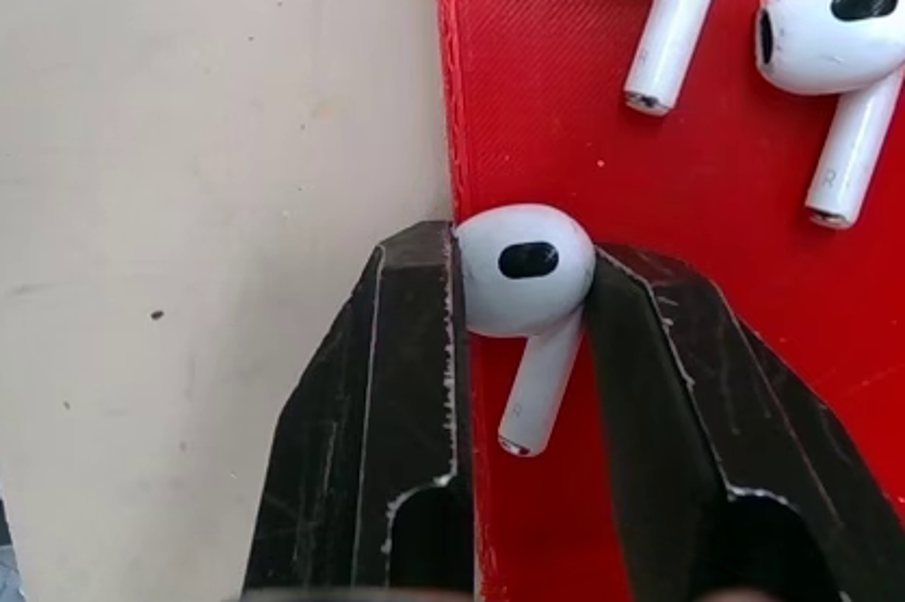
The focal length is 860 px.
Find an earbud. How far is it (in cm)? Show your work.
Location: (841, 27)
Edges: (757, 58), (894, 108)
Size in the image = √((894 − 757)² + (108 − 58)²) = 146 px
Physical size ≈ 1.7 cm
Distance = focal length × physical size ÷ size in the image = 860 × 1.7 ÷ 146 = 10.0 cm
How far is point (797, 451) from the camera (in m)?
0.064
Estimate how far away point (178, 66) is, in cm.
10.4
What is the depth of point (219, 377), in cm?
11.0
